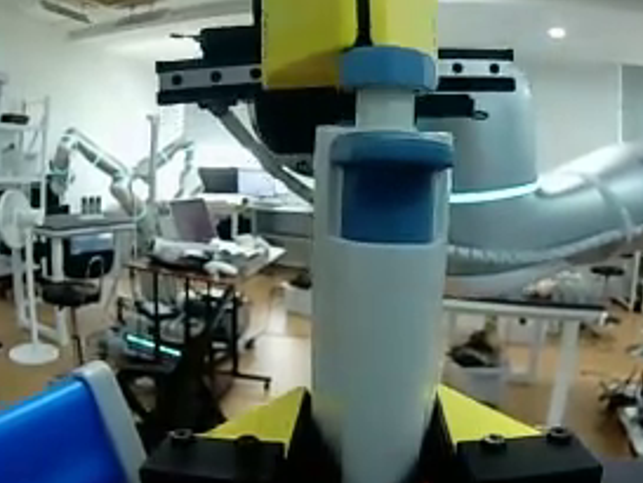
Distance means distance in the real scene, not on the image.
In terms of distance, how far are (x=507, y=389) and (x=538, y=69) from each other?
11.640 ft

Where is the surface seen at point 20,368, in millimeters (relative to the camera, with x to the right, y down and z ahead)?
(-1729, 750, 2423)

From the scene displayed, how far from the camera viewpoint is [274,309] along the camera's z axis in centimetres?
406.4

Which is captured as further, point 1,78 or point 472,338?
point 1,78

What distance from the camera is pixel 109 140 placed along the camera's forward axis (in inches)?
216.58

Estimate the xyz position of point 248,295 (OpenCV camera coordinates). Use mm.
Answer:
(-661, 493, 4482)

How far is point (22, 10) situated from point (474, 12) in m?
4.277

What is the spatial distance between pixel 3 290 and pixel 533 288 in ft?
13.919

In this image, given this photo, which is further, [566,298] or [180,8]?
[180,8]

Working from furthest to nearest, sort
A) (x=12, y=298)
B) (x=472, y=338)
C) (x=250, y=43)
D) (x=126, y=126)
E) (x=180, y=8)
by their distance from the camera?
(x=126, y=126), (x=180, y=8), (x=12, y=298), (x=472, y=338), (x=250, y=43)

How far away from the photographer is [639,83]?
4266 mm

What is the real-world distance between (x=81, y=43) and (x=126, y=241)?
2.852m

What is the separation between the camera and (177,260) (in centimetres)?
201.0

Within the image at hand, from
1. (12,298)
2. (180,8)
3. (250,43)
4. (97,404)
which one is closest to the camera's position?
(250,43)

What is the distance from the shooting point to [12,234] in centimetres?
250.4

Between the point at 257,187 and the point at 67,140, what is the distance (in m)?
3.436

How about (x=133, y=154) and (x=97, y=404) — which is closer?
(x=97, y=404)

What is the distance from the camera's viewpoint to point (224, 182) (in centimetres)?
588.2

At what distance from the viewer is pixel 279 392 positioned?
2.528m

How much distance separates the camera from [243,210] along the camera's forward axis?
18.175ft

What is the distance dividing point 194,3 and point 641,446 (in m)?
4.636

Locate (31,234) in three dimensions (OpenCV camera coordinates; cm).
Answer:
(-169.3, -1.1, 256.9)

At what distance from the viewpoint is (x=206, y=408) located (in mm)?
1311
